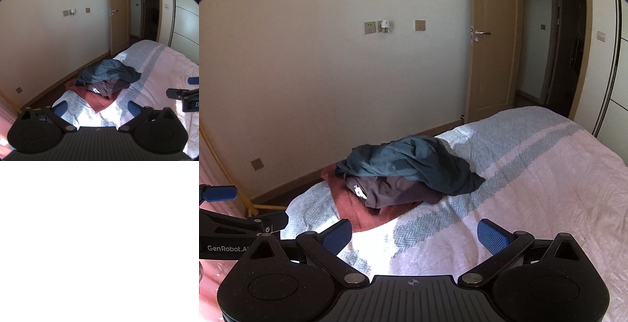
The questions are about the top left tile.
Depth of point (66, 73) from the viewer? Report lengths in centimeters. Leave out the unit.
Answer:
151.6
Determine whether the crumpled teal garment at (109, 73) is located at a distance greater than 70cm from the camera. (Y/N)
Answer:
N
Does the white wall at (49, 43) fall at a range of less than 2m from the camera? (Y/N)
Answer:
Y
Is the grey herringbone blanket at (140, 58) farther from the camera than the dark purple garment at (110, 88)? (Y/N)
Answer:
Y
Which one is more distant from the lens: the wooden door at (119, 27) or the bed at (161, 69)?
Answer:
wooden door
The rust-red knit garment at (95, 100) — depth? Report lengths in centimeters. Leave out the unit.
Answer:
47.4
